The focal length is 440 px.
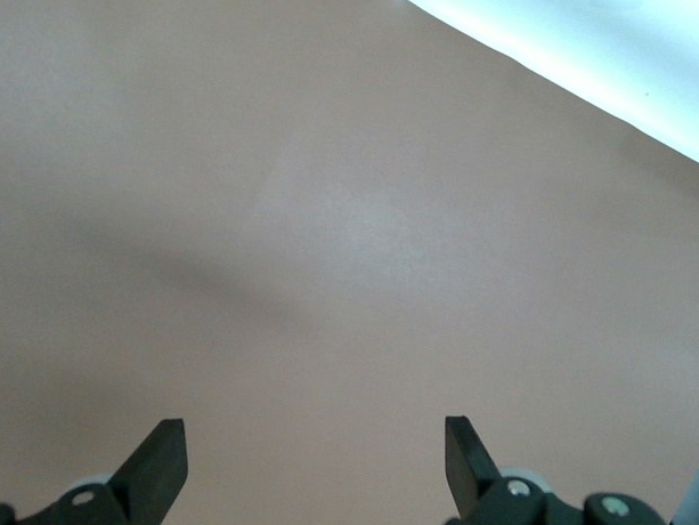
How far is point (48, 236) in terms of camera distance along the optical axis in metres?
0.547

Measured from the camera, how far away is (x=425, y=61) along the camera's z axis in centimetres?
57.3

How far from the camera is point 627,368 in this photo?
633 millimetres

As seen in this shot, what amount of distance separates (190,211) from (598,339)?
586mm

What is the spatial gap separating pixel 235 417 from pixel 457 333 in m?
0.321

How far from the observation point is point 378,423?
1.987 ft

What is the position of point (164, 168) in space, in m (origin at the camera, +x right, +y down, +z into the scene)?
(-0.234, -0.119, 0.554)

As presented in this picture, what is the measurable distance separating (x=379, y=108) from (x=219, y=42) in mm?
217

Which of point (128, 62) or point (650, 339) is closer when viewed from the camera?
point (128, 62)

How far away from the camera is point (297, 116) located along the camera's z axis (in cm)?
56.4

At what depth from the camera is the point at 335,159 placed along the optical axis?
57.3 cm

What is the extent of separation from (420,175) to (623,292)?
337 millimetres

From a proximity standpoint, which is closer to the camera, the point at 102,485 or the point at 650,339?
the point at 102,485

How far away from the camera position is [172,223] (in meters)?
0.560

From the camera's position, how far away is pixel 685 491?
65.8 cm

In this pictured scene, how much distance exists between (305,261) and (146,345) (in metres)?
0.232

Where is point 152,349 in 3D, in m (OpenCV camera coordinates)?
(-0.257, 0.114, 0.570)

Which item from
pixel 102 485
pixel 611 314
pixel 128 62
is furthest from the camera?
pixel 611 314

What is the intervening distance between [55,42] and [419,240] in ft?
1.688

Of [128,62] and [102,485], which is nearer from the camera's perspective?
[102,485]

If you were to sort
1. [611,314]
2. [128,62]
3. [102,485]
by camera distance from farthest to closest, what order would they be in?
[611,314]
[128,62]
[102,485]

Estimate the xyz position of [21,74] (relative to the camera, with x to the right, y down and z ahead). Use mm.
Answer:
(-400, -229, 530)

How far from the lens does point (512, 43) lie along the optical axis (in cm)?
58.3
